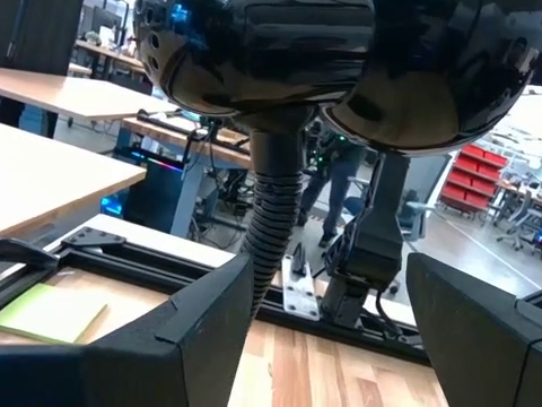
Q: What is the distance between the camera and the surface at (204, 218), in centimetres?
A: Roughly 290.5 centimetres.
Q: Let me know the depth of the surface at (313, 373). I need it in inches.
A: The surface at (313, 373) sits about 16.3 inches away.
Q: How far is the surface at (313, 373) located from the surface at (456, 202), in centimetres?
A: The distance is about 497.0 centimetres.
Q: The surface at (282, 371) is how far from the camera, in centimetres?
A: The surface at (282, 371) sits about 40.3 centimetres away.
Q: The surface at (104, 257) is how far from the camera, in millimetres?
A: It's roughly 486 millimetres from the lens.
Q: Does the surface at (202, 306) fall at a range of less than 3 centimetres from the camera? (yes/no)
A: no
